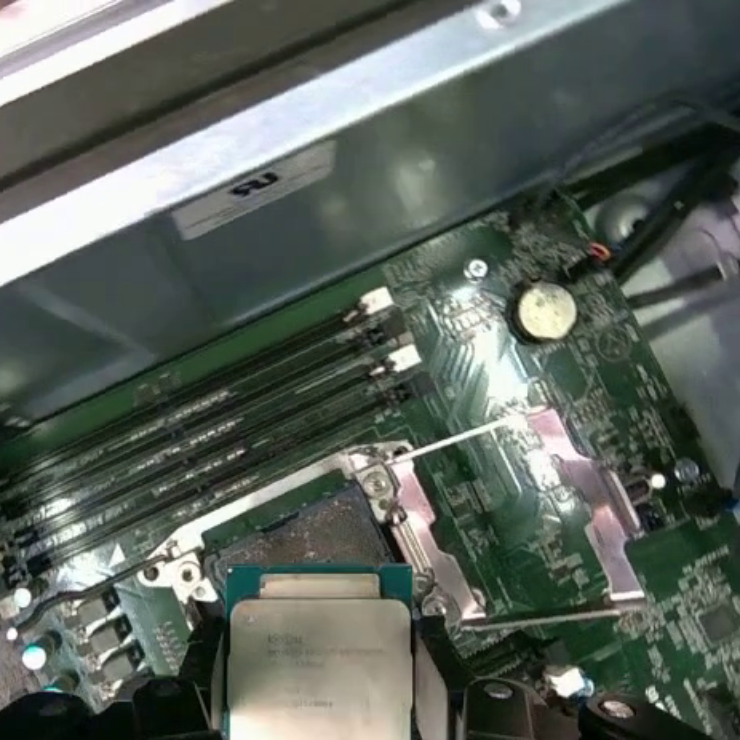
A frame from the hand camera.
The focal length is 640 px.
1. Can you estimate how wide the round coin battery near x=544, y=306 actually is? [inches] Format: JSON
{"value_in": 0.9}
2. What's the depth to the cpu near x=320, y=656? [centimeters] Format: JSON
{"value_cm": 14.8}
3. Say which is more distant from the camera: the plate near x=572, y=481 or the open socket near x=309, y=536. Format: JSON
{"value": "open socket"}
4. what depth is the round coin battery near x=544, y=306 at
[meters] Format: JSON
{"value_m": 0.216}
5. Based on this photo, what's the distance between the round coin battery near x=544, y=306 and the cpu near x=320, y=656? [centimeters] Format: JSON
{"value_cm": 13.9}
